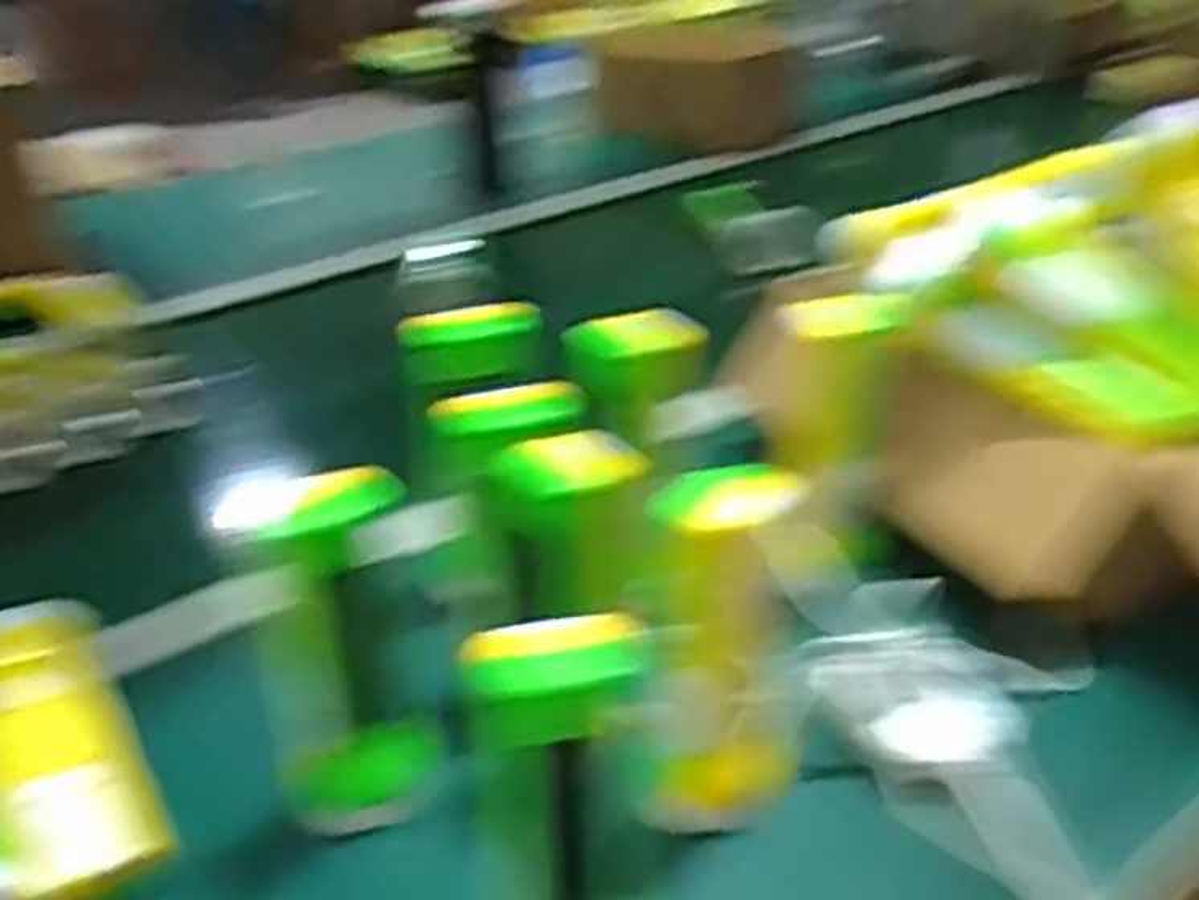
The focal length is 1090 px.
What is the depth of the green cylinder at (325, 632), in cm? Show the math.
Edge pixels: (306, 476), (362, 833)
True size ≈ 15.5 cm
Size in the image = √((362 − 306)² + (833 − 476)²) = 361 px
Distance from the camera = focal length × true size ÷ size in the image = 1090 × 15.5 ÷ 361 = 46.8 cm
